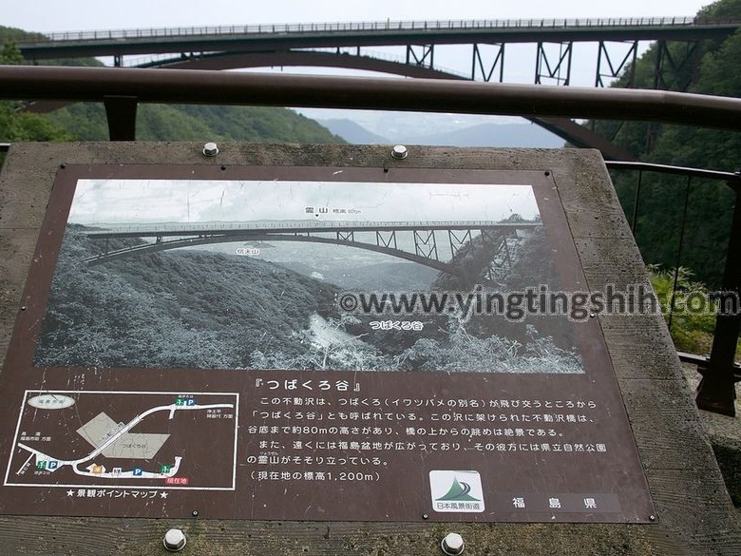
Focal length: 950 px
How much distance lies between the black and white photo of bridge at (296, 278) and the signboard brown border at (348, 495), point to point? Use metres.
Just about 0.35 metres.

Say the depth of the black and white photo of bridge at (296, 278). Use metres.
The camera is 1.40 metres from the black and white photo of bridge at (296, 278).

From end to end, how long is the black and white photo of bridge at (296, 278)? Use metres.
I'd guess 0.74 metres.

